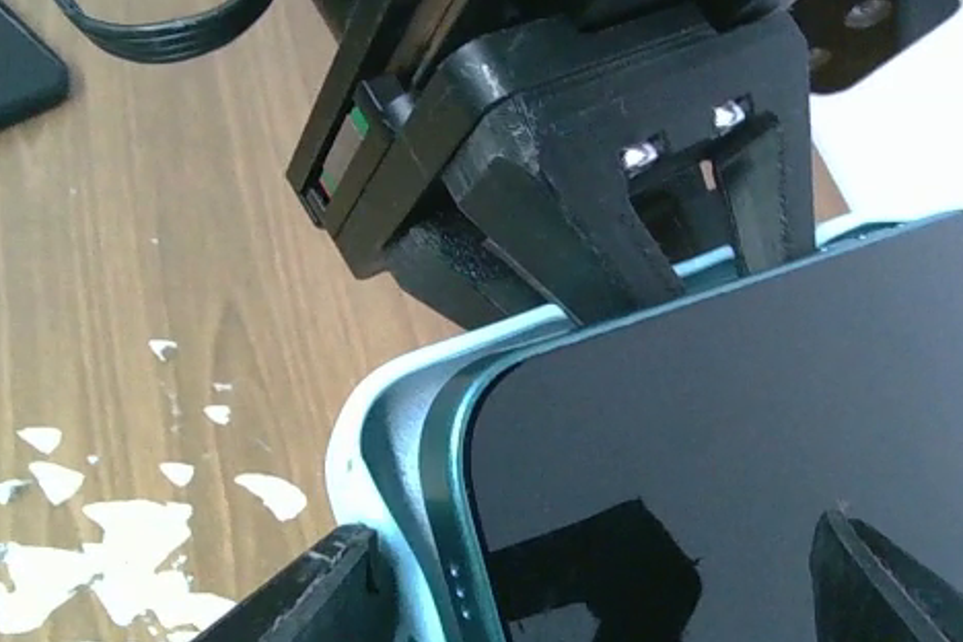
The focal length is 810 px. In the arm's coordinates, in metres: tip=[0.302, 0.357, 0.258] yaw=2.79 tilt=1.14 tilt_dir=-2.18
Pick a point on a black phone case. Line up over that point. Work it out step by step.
Black phone case: pixel (1, 77)
Going straight down, the gripper lands at: (604, 568)
Gap right in the picture ≈ -0.163 m
Gap up in the picture ≈ 0.238 m
Picture right, in the arm's axes = (cos(yaw), sin(yaw)) = (cos(2.79), sin(2.79)) = (-0.939, 0.344)
Picture up, in the arm's axes = (-sin(yaw), cos(yaw)) = (-0.344, -0.939)
Move = gap right · picture right + gap up · picture up = -0.163 · (-0.939, 0.344) + 0.238 · (-0.344, -0.939) = (0.071, -0.280) m
Target = tip + move = (0.302, 0.357) + (0.071, -0.280) = (0.373, 0.077) m
Length of the move = √(0.071² + (-0.280)²) = 0.289 m
Lined up already (within 0.02 m)? 0.289 ≥ 0.02, so no
